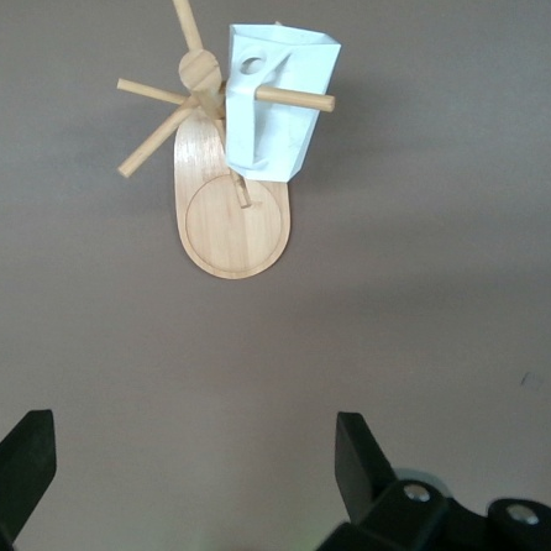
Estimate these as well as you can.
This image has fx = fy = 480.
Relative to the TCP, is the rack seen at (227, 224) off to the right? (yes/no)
yes
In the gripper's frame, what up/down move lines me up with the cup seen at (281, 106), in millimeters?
The gripper should go 154 mm up.
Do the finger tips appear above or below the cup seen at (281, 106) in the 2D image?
In the 2D image, the finger tips are below the cup seen at (281, 106).
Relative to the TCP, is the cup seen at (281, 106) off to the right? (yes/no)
yes
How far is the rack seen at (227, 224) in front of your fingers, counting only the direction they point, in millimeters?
Still 435 mm.
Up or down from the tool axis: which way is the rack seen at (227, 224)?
Move up.
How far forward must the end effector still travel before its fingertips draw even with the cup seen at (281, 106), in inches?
7.3 in from the fingertips.
